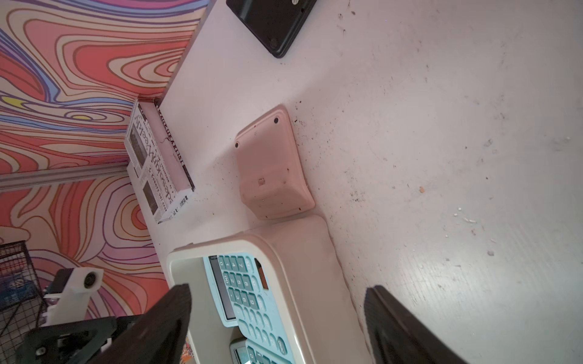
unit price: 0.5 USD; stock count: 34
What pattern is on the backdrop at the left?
Colourful swirling, wavy lines
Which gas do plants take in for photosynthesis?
Plants take in carbon dioxide for photosynthesis.
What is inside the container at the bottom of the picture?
It is a light teal calculator with rows of buttons.
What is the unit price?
The unit price is 0.5 USD.
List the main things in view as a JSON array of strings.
["white table", "pink wedge-shaped object", "black flat object", "white bin", "teal calculator", "pink and white box", "black wire basket", "gripper fingers"]
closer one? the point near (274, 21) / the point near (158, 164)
point near (274, 21)
